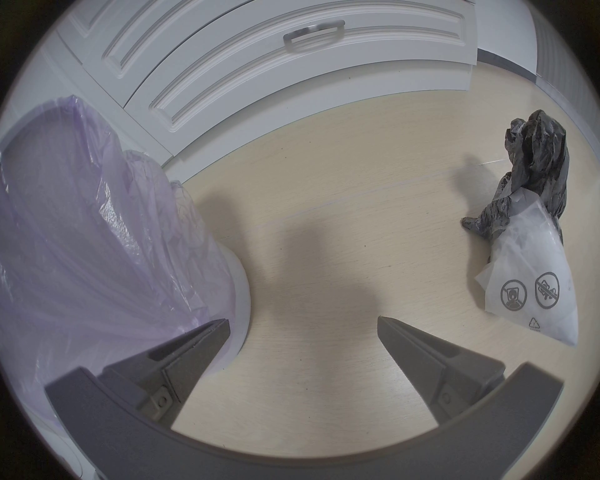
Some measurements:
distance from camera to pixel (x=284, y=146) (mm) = 286
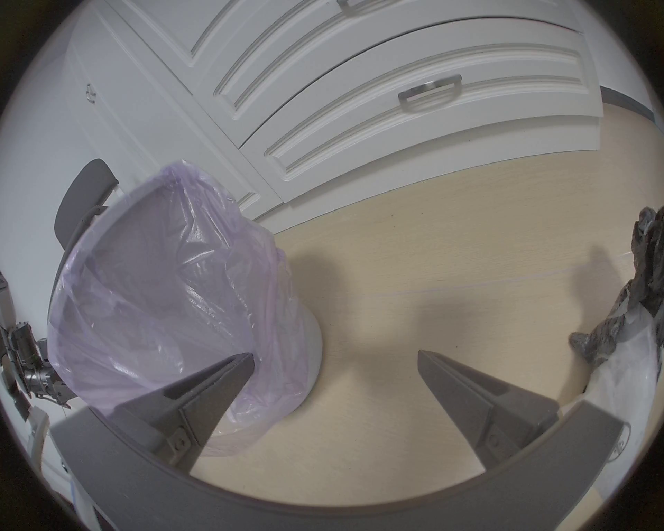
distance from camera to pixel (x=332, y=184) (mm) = 384
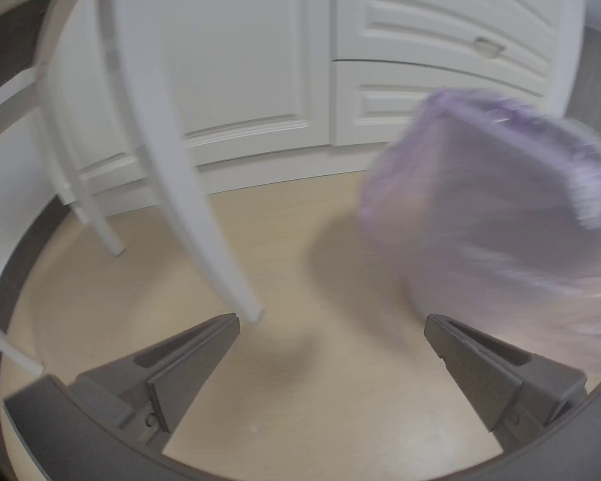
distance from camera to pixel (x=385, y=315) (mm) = 251
